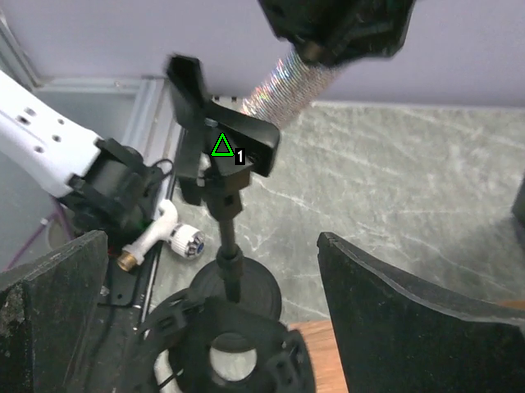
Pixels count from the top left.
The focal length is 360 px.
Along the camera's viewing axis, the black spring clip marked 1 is 15.8 cm out.
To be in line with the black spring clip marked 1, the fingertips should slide 0.5 cm to the right.
